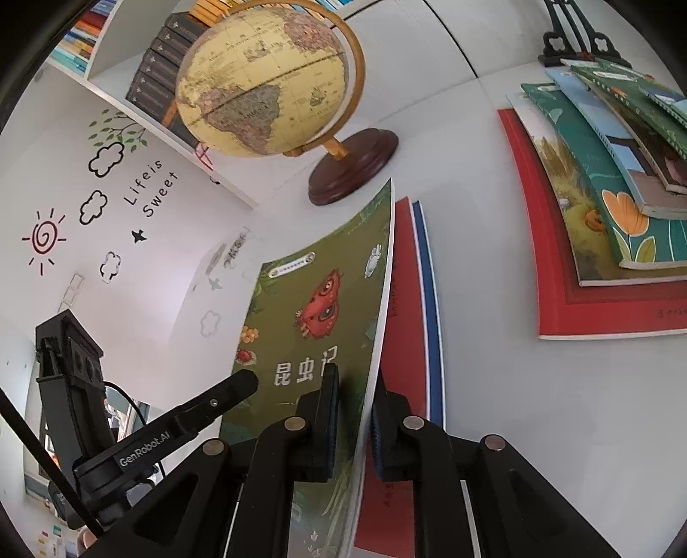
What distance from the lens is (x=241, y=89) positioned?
0.148 meters

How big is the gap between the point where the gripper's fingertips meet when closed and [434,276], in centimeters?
7.9

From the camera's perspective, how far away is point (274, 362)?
0.188m

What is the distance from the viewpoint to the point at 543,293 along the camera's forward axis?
98mm

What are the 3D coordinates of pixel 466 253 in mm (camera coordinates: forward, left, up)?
(146, -71, 31)

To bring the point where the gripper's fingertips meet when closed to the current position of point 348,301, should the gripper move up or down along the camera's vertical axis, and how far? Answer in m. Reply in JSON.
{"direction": "up", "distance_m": 0.039}

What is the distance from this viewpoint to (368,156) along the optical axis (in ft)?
0.843

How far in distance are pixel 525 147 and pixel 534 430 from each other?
182mm

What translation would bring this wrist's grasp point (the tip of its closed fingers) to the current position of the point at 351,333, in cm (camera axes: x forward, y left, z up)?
(1.7, -0.1, 2.1)

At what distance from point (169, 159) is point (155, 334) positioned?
120.8 cm

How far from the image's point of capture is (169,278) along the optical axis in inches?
51.08

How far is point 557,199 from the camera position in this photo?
0.342 feet

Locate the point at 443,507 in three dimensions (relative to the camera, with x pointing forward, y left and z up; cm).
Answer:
(4.5, -2.2, -4.7)

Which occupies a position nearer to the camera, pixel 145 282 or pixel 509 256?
pixel 509 256

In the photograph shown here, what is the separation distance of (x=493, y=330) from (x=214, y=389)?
163 millimetres

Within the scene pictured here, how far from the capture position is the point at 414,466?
0.216 ft

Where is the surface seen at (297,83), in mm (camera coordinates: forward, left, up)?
(159, 41, 182)

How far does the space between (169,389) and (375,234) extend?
1.521ft

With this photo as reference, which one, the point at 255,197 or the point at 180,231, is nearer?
the point at 255,197

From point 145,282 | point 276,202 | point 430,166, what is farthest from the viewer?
point 145,282

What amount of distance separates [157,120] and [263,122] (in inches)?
15.50

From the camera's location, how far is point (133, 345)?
3.500 feet

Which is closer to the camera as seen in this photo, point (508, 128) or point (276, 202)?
point (508, 128)

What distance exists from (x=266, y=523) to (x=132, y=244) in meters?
1.666

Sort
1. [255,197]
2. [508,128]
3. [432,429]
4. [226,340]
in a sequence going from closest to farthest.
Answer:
[432,429] < [508,128] < [226,340] < [255,197]

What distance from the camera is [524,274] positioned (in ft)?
0.380

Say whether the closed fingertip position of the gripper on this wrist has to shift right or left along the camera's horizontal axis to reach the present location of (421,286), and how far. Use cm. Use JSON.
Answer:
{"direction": "right", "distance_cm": 4.1}
